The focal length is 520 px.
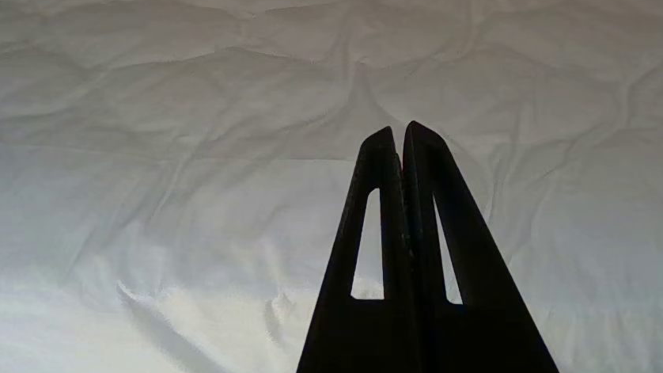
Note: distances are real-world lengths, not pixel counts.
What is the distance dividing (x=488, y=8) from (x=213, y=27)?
371 millimetres

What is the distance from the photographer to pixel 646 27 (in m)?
0.62

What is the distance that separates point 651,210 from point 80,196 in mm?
505

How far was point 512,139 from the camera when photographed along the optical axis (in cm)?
49.1

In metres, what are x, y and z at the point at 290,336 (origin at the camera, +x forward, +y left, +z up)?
(0.408, 0.032, -0.117)

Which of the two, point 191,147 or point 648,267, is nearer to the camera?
point 648,267

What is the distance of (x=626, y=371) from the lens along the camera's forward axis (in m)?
0.38

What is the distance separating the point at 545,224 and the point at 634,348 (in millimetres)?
112

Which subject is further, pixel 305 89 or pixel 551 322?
pixel 305 89

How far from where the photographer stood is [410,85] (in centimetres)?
55.9

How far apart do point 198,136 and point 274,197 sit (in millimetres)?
120

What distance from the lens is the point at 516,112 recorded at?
1.703 ft

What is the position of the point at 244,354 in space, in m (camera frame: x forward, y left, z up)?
(0.413, 0.068, -0.132)

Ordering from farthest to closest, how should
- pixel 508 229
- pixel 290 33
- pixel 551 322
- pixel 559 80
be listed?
pixel 290 33 → pixel 559 80 → pixel 508 229 → pixel 551 322

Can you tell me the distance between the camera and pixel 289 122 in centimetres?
52.3

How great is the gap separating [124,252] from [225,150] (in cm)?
12.9

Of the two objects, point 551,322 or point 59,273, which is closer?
point 551,322

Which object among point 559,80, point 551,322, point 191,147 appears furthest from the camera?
point 559,80

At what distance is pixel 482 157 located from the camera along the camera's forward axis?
47.7 centimetres

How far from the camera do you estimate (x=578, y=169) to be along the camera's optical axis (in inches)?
18.11

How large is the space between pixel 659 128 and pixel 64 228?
56.7cm

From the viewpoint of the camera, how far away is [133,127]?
0.54 m

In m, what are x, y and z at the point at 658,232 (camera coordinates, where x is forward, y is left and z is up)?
(0.413, -0.271, -0.038)
